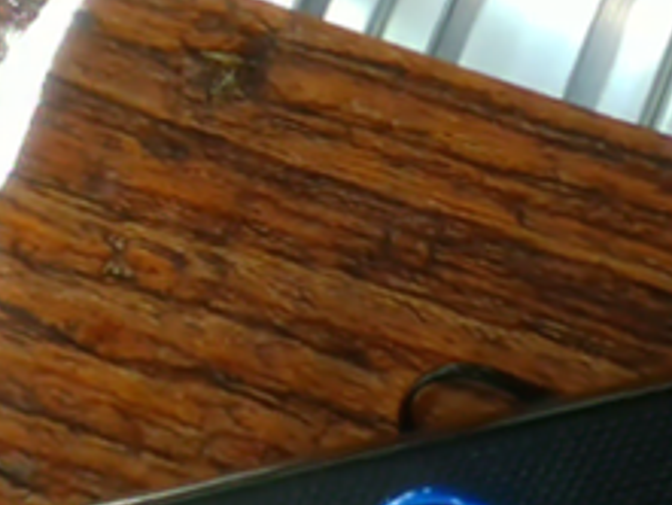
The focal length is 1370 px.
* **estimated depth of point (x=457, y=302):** 36.4 centimeters
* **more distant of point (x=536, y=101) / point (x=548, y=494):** point (x=536, y=101)
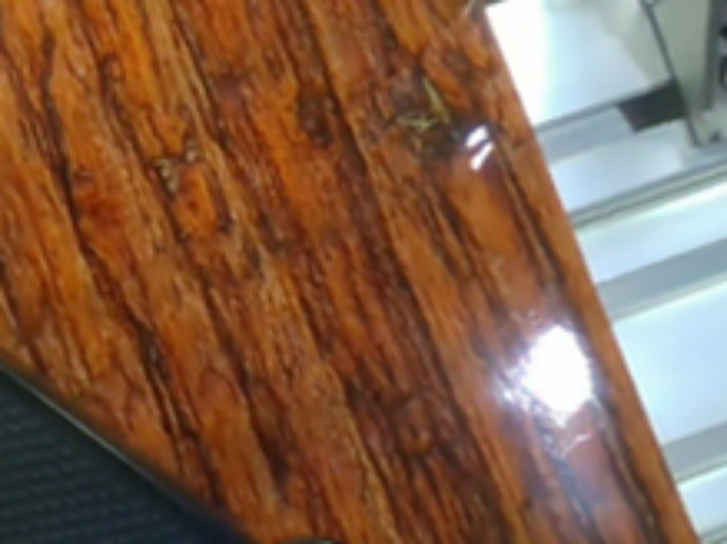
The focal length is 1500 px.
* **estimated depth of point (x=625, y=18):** 36.6 centimeters
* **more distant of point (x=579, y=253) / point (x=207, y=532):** point (x=579, y=253)
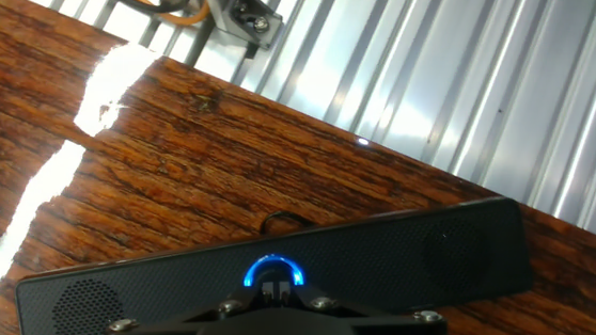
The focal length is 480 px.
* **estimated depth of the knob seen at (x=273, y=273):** 29.1 centimeters
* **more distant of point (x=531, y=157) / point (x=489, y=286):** point (x=531, y=157)
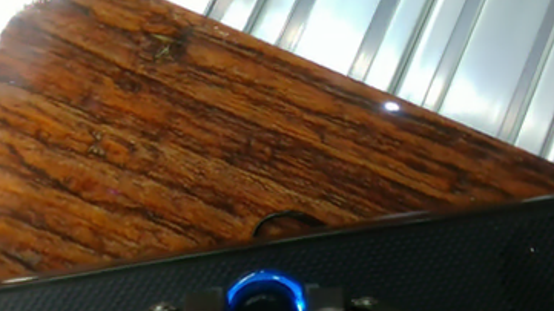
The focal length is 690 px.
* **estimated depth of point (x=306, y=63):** 34.7 centimeters
